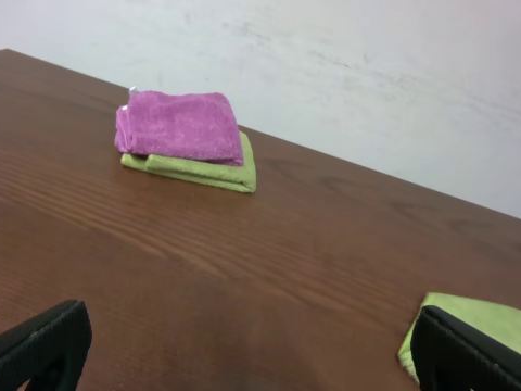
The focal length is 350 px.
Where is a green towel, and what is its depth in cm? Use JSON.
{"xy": [228, 177], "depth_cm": 44.0}
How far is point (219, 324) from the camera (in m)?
0.286
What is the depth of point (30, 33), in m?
0.662
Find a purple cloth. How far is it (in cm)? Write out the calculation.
Position in the image: (182, 126)
Edge pixels: (117, 125), (238, 129)
Size in pixels = √((238 − 117)² + (129 − 125)²) = 121 px
Actual size ≈ 15.3 cm
Depth = focal length × actual size / size in pixels = 350 × 15.3 / 121 = 44.3 cm
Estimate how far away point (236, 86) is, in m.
0.631
